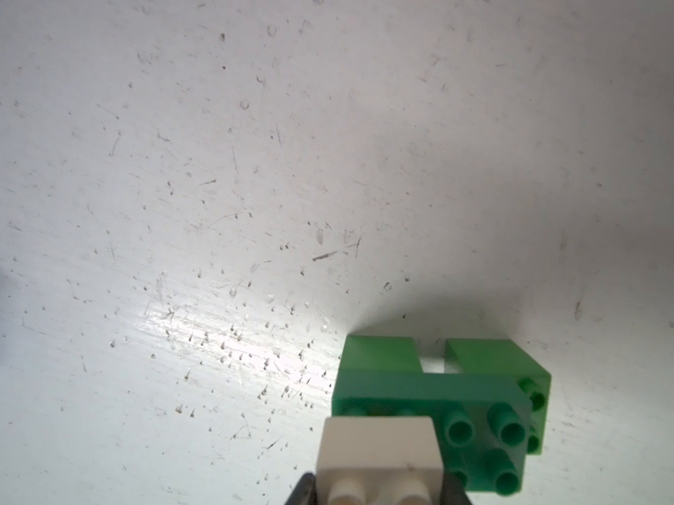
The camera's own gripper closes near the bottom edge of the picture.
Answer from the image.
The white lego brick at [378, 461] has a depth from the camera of 8.1 cm.
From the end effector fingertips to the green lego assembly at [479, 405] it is 4.0 cm.
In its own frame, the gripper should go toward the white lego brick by 0.0 cm left and 1.9 cm up.
